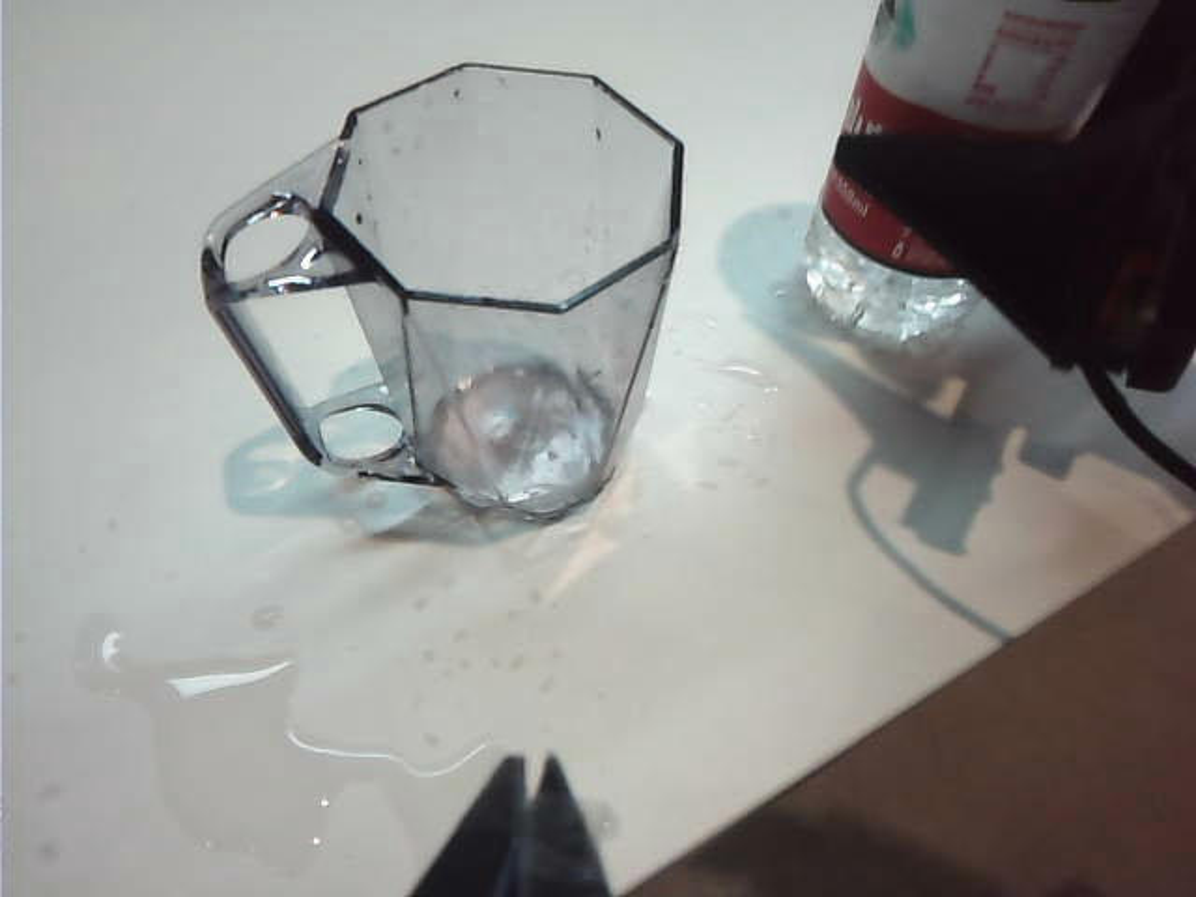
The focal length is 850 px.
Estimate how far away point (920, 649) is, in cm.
24.0
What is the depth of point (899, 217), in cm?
23.0
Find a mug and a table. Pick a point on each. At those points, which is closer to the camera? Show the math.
Mug: at (490, 301), depth ≈ 16.7 cm
Table: at (785, 561), depth ≈ 25.2 cm
Depths: 16.7 < 25.2
Closer: mug
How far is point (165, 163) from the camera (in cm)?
33.1
